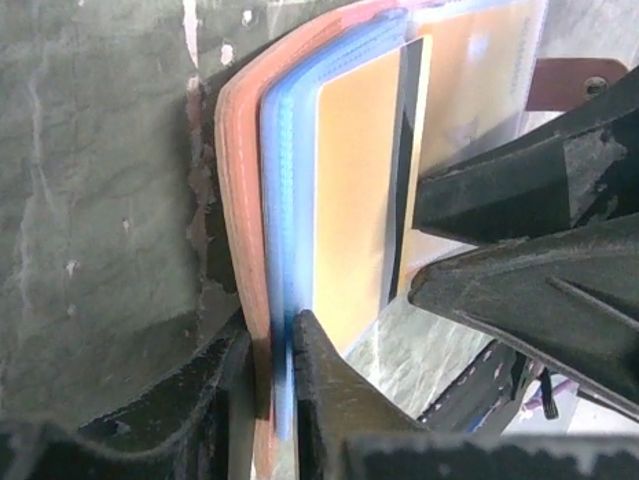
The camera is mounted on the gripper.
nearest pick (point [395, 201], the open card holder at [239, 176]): the open card holder at [239, 176]
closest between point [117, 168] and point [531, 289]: point [117, 168]
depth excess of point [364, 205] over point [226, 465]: 7.2 cm
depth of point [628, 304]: 15.9 cm
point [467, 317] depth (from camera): 16.5 cm
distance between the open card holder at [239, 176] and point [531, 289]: 8.6 cm
